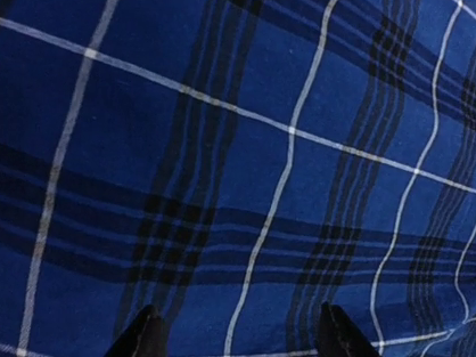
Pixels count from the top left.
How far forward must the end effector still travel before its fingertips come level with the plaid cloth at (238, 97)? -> ~0.10 meters
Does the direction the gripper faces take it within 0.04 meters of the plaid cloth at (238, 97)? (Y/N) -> Y
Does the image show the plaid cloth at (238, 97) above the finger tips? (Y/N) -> Y
